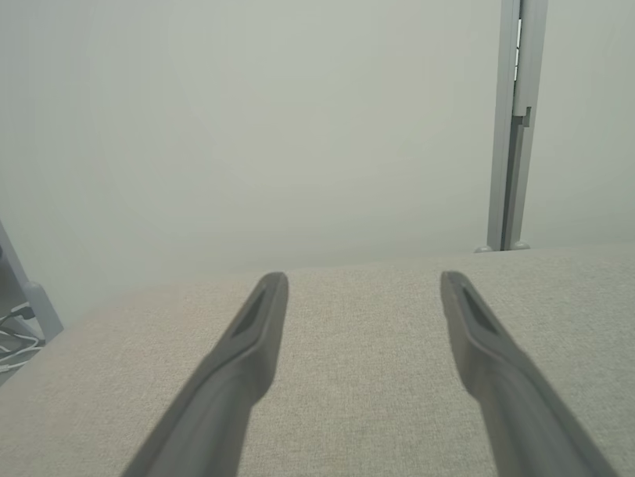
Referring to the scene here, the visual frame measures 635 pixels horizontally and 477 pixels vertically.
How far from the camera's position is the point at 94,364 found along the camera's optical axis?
35.3cm

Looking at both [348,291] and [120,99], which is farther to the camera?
[120,99]

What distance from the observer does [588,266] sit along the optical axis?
1.199 feet

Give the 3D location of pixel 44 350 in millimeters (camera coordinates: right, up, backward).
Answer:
(-268, -111, -402)

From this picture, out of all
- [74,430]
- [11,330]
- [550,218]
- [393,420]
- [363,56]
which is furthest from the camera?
[11,330]

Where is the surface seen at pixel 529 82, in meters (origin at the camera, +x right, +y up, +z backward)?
(0.348, 0.258, -0.594)

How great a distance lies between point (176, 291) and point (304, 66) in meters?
0.40

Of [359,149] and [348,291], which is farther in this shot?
[359,149]

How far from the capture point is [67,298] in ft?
2.77

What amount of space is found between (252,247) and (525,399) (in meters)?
0.71

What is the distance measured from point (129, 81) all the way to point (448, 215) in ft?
1.89

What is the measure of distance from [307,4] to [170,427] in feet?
2.12

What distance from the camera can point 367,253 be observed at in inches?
28.71

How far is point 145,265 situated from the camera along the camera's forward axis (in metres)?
0.79

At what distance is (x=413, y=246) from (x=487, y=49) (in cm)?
35.5

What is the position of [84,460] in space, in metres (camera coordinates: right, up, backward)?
(-0.148, -0.142, -0.253)

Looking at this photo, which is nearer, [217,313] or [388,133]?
[217,313]

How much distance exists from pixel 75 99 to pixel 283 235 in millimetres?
394

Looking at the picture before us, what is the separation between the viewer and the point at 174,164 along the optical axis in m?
0.70

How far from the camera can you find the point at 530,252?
430mm

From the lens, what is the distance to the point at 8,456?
0.892 feet

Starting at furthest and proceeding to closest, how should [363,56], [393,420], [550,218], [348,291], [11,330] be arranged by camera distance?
1. [11,330]
2. [550,218]
3. [363,56]
4. [348,291]
5. [393,420]

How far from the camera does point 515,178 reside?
66.1cm
